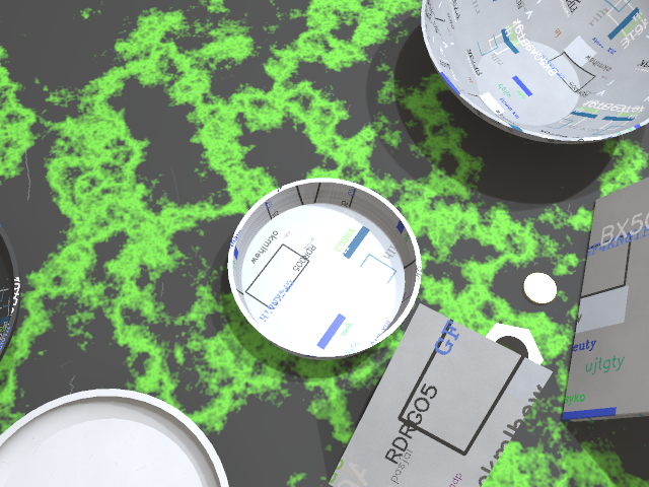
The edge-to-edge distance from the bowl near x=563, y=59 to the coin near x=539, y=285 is 0.077 meters.
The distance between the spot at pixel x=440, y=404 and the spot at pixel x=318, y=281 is 0.113 meters.
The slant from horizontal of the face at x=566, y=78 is 0 deg.
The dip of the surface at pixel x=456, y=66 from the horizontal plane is 45 deg.
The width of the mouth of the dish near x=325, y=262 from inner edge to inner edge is 0.104 meters.
